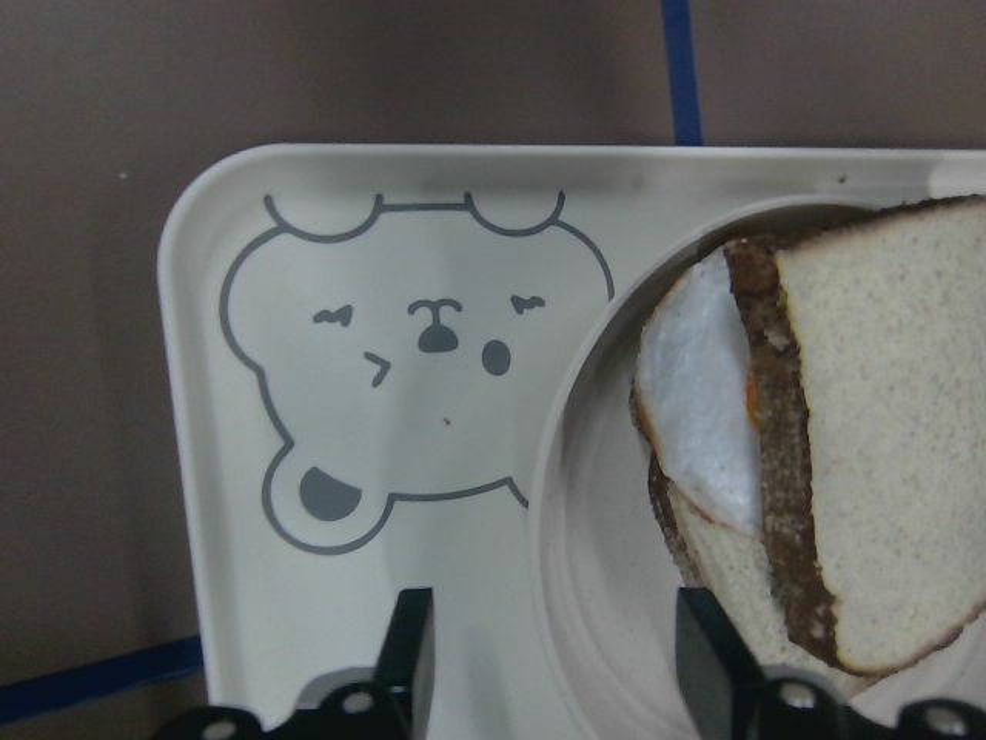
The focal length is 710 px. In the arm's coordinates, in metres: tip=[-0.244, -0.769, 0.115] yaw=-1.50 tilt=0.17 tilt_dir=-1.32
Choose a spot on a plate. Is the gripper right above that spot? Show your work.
Plate: pixel (607, 578)
Going straight down, the gripper lands at: (506, 547)
Error right in the image ≈ 0.031 m
Error up in the image ≈ -0.011 m
Image right, in the arm's axes = (cos(yaw), sin(yaw)) = (cos(-1.50), sin(-1.50)) = (0.071, -0.997)
Image up, in the arm's axes = (-sin(yaw), cos(yaw)) = (0.997, 0.071)
Move = error right · image right + error up · image up = 0.031 · (0.071, -0.997) + (-0.011) · (0.997, 0.071) = (-0.009, -0.032) m
Target = tip + move = (-0.244, -0.769) + (-0.009, -0.032) = (-0.253, -0.801) m
Distance to move = √((-0.009)² + (-0.032)²) = 0.033 m
Lined up (within 0.02 m)? 0.033 ≥ 0.02, so no
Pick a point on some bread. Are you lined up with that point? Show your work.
Bread: pixel (860, 315)
Going straight down, the gripper lands at: (506, 547)
Error right in the image ≈ 0.090 m
Error up in the image ≈ 0.070 m
Image right, in the arm's axes = (cos(yaw), sin(yaw)) = (cos(-1.50), sin(-1.50)) = (0.071, -0.997)
Image up, in the arm's axes = (-sin(yaw), cos(yaw)) = (0.997, 0.071)
Move = error right · image right + error up · image up = 0.090 · (0.071, -0.997) + 0.070 · (0.997, 0.071) = (0.076, -0.085) m
Target = tip + move = (-0.244, -0.769) + (0.076, -0.085) = (-0.168, -0.854) m
Distance to move = √(0.076² + (-0.085)²) = 0.114 m
Lined up (within 0.02 m)? 0.114 ≥ 0.02, so no
